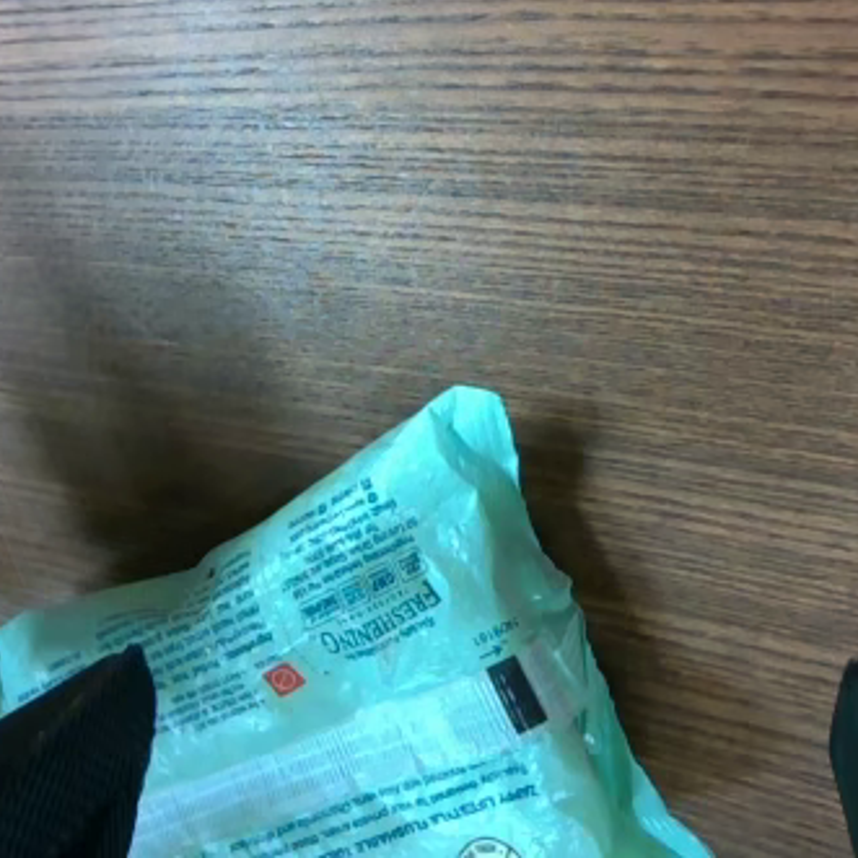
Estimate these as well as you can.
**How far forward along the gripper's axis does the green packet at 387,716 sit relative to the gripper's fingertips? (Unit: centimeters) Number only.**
2.5

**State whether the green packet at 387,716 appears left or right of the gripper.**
left

